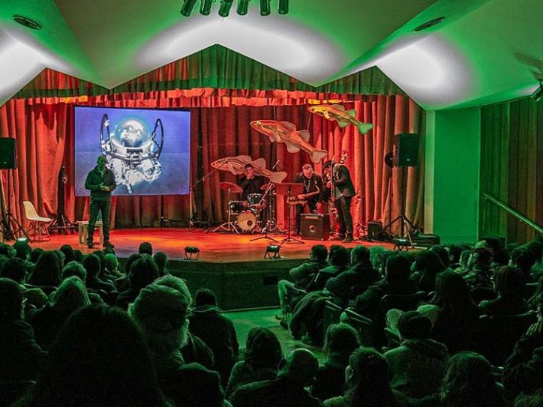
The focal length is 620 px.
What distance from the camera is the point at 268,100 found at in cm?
1182

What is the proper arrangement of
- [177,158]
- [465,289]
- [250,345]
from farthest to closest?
[177,158] → [465,289] → [250,345]

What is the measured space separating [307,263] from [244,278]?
173 centimetres

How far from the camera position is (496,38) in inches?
312

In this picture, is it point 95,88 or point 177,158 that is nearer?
point 95,88

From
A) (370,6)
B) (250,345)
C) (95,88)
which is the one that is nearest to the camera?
(250,345)

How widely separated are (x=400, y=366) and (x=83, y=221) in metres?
10.6

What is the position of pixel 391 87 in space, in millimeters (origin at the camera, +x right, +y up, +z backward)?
(2003, 1994, -10808)

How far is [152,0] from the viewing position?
6.21 m

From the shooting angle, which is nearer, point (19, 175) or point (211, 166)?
point (19, 175)

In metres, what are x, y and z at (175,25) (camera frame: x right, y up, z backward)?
(-1.23, 2.26, -7.72)

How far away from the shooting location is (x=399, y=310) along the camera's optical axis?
167 inches

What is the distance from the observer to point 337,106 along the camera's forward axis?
12.3 metres

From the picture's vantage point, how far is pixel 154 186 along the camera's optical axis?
1254 cm

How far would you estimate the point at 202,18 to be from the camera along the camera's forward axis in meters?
8.01

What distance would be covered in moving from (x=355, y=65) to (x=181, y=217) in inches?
248

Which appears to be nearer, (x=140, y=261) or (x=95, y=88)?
(x=140, y=261)

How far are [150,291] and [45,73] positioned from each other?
886 centimetres

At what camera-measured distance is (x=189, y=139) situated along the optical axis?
13187 mm

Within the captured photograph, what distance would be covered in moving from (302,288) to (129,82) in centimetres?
534

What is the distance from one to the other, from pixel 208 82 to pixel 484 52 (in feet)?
13.5

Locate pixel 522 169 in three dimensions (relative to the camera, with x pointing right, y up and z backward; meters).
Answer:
(4.05, 0.58, -10.65)

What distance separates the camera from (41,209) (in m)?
12.1
